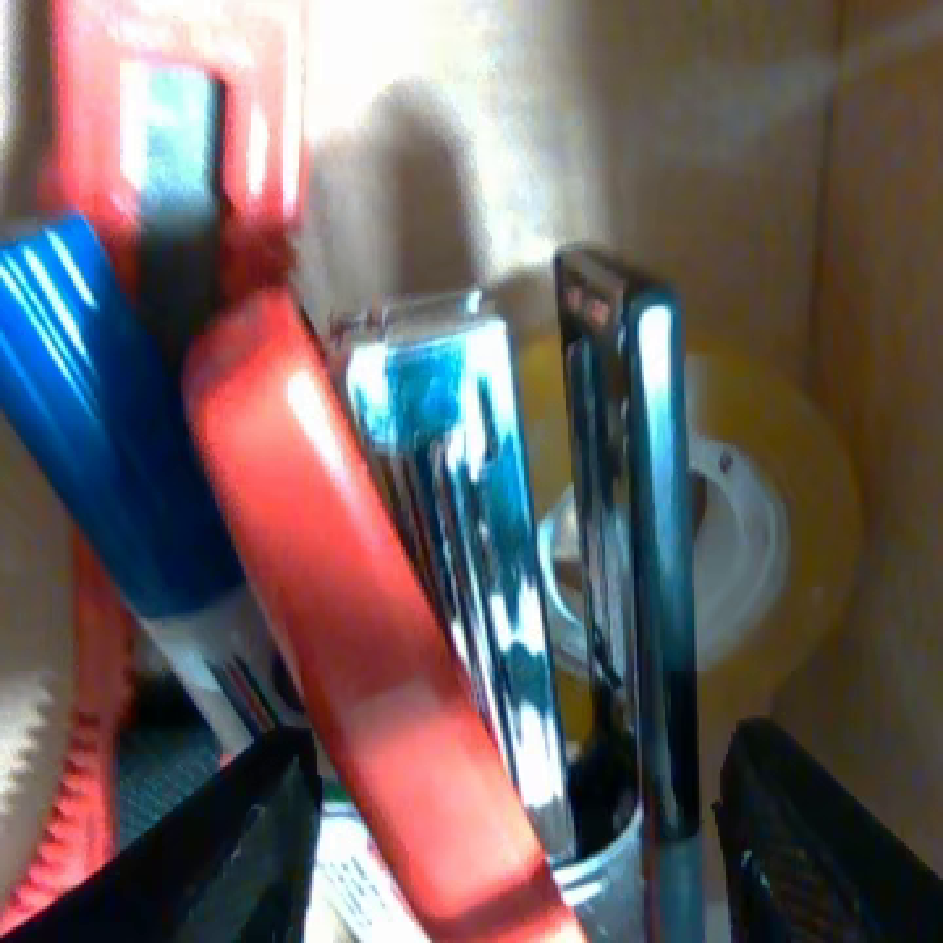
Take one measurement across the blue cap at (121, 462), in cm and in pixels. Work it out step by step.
Physical size ≈ 3.7 cm
Opposite edges: (1, 246), (201, 605)
Apparent size = √((201 − 1)² + (605 − 246)²) = 411 px
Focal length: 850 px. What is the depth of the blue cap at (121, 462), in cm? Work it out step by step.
Distance = focal length × physical size / apparent size = 850 × 3.7 / 411 = 7.7 cm
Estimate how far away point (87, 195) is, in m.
0.083
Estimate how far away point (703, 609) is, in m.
0.114
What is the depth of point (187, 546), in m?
0.082
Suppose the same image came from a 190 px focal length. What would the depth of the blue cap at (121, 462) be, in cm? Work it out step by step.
Distance = focal length × physical size / apparent size = 190 × 3.7 / 411 = 1.7 cm
